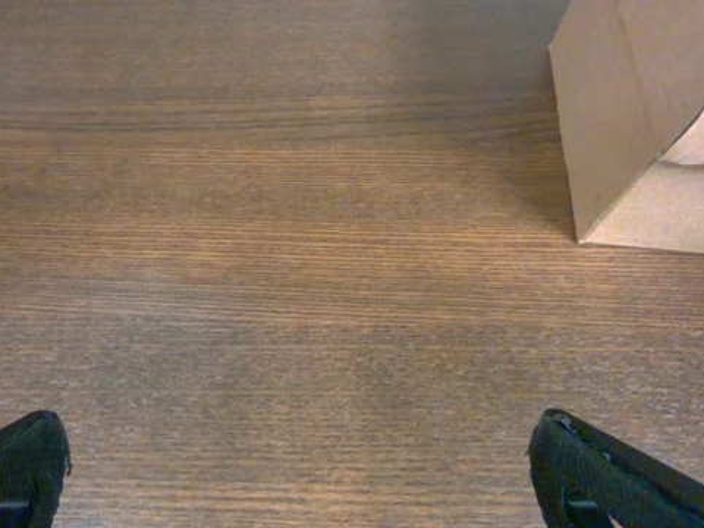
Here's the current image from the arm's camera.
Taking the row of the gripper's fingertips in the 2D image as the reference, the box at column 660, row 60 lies above it.
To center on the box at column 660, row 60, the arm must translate right.
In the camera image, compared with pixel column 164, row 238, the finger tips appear lower.
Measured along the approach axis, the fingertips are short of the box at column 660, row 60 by 105 millimeters.
